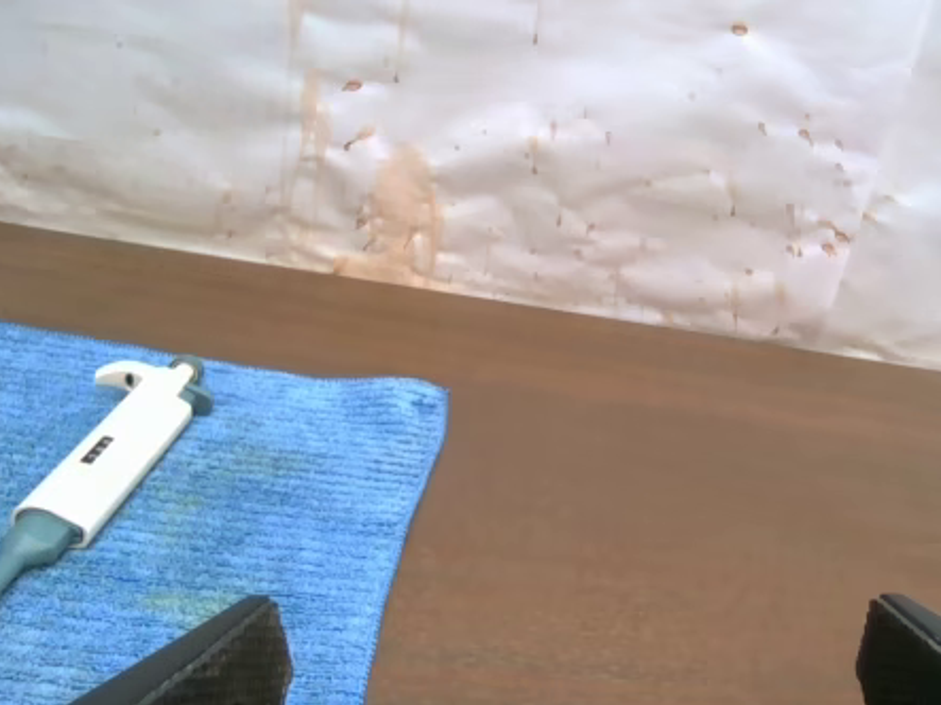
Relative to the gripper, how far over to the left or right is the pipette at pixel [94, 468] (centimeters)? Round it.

left 23 cm

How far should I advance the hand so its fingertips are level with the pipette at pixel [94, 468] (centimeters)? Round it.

18 cm

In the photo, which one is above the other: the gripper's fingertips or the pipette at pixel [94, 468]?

the pipette at pixel [94, 468]

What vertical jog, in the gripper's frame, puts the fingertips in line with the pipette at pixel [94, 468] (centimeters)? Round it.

down 10 cm

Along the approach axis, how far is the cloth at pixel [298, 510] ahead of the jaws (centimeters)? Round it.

20 cm

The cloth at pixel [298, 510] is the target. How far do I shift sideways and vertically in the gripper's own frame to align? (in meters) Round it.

left 0.14 m, then down 0.13 m

